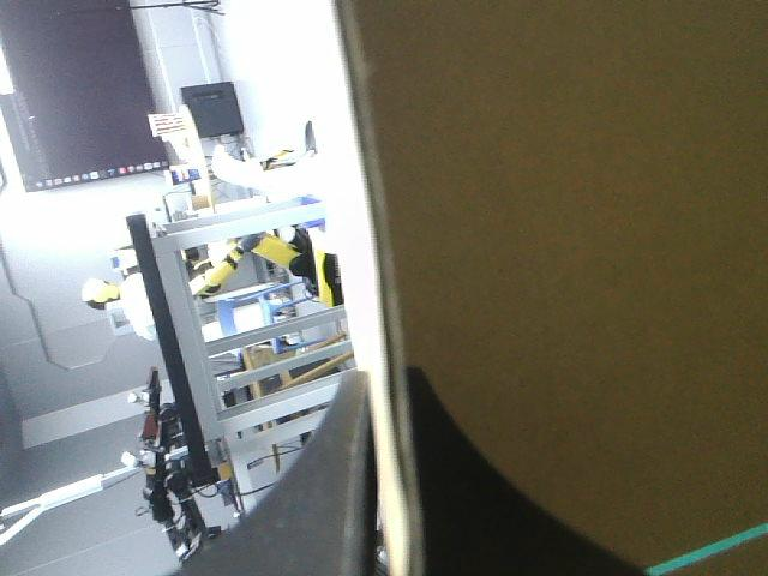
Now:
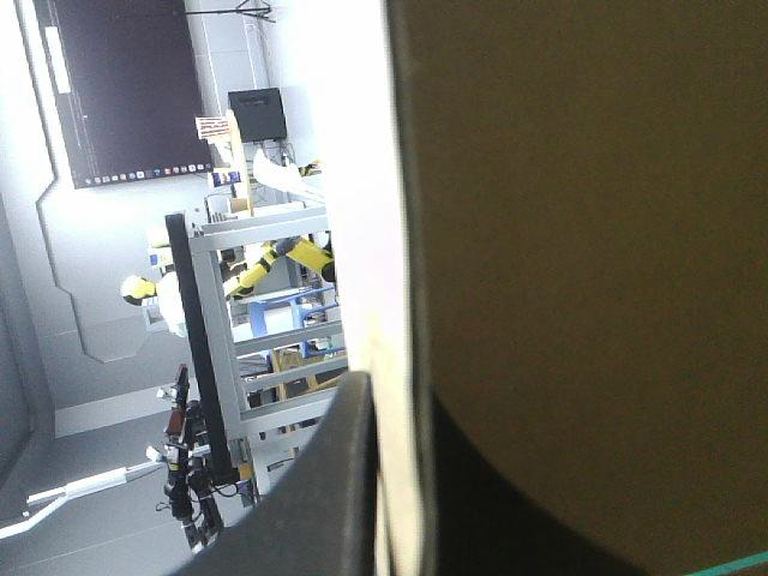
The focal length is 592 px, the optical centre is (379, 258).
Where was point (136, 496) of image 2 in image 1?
[114, 502]
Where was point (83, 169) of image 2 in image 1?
[33, 172]
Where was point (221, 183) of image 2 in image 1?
[179, 180]
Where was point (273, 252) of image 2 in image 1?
[238, 249]
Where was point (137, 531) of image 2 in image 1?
[116, 537]
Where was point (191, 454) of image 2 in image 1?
[168, 457]
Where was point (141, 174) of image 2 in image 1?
[94, 175]
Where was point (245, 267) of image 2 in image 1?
[210, 265]
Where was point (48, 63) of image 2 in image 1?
out of view
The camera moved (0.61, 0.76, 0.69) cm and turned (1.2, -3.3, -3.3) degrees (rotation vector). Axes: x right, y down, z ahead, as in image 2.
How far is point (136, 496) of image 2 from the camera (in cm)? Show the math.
Match in image 1: (114, 502)
Lens distortion: small
Without the rotation = (114, 502) rotated by (-1.2, 3.3, 3.3) degrees = (138, 496)
Parallax in x = 138 - 136 = 2 px, too small to triangulate
Depth: about 357.4 cm
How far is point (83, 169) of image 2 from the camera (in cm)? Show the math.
Match in image 1: (33, 172)
Lens distortion: small
Without the rotation = (33, 172) rotated by (-1.2, 3.3, 3.3) degrees = (83, 169)
Parallax in x = 83 - 83 = 0 px, too small to triangulate
Depth: about 399.4 cm
